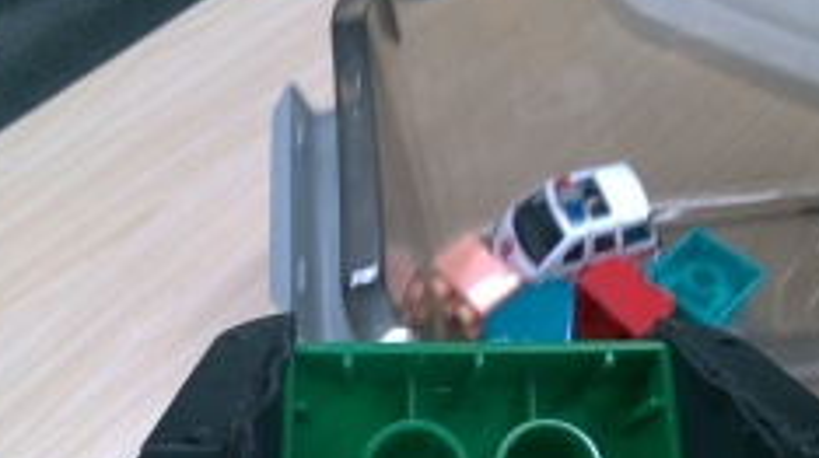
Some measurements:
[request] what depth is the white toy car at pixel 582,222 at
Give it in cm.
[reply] 28
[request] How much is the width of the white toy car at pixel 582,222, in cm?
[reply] 4
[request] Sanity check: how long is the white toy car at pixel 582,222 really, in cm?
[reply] 6
